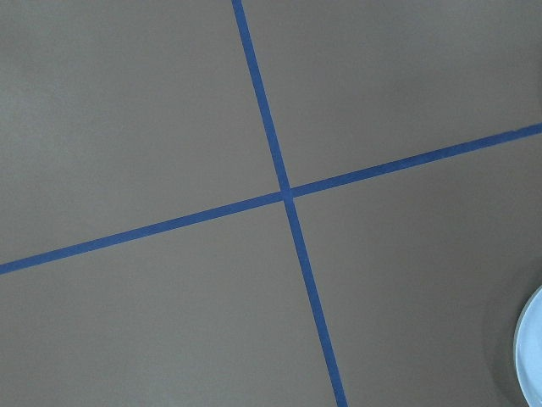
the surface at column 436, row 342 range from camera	0.39 metres
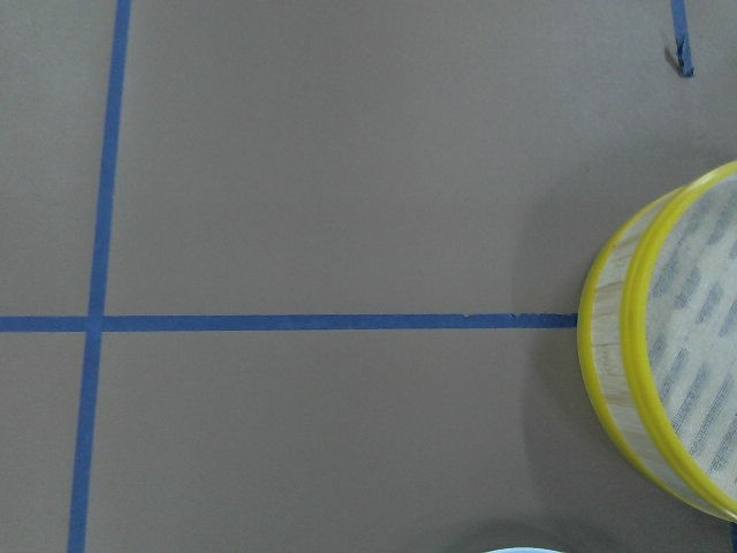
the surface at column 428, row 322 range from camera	0.34 metres
